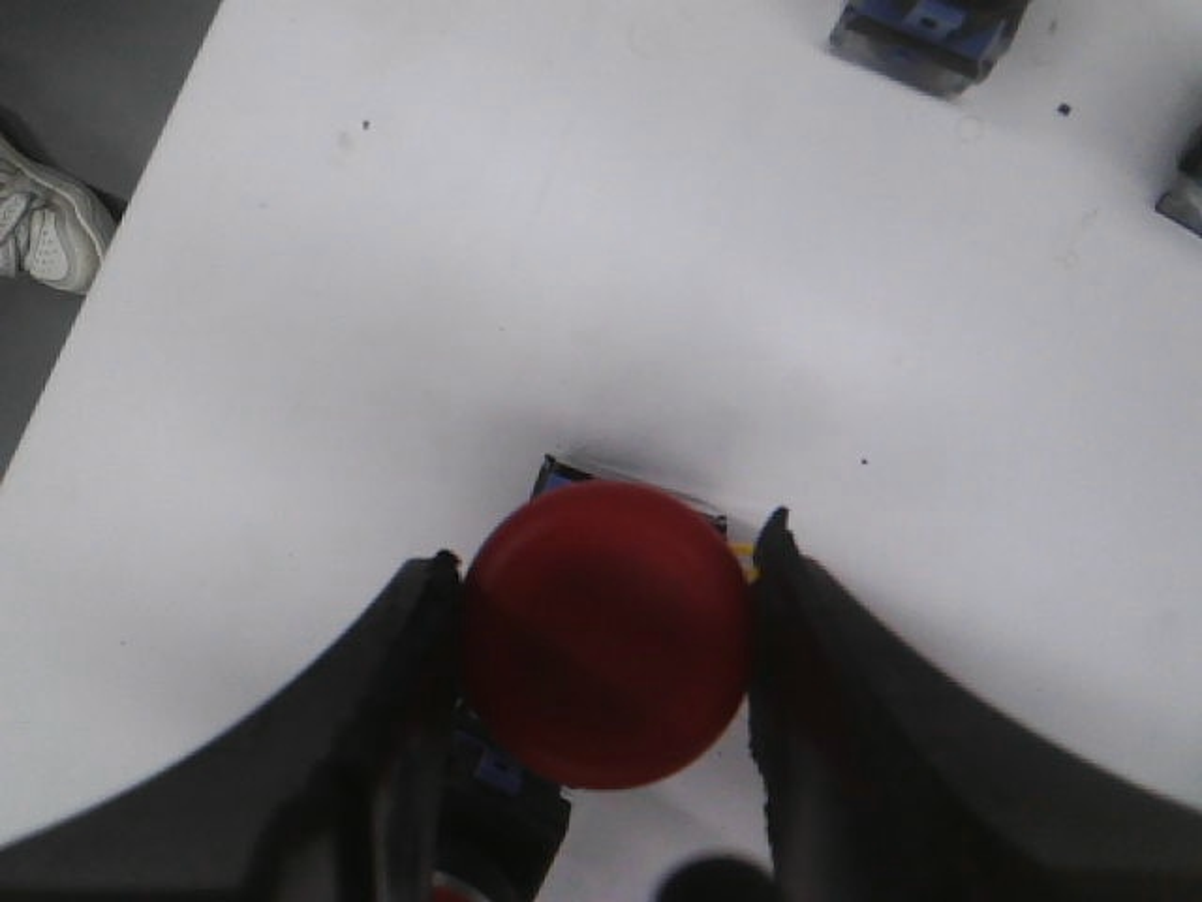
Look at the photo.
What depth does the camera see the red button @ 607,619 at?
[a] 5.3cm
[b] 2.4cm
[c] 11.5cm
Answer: [c] 11.5cm
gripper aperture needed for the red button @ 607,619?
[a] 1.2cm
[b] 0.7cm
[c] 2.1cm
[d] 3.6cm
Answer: [d] 3.6cm
